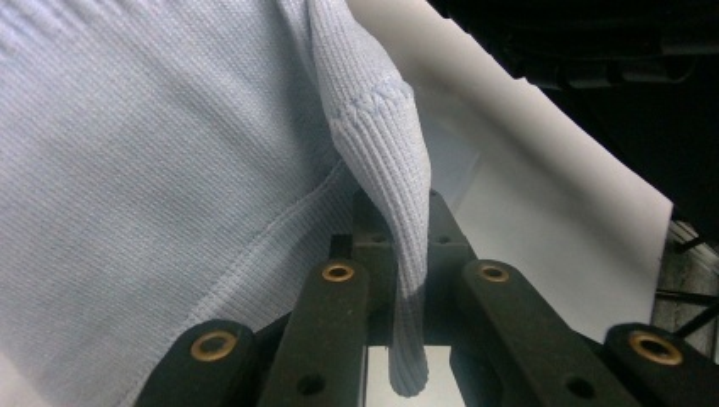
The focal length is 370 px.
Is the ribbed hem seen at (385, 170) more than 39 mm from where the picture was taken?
Yes.

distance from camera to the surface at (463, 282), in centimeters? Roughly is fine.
7 cm.

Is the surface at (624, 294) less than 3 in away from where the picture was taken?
No.

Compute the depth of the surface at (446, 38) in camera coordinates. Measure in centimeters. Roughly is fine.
23 cm.

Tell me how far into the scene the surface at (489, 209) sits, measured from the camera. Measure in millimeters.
183 mm.

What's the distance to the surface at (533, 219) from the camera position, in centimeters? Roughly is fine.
19 cm.

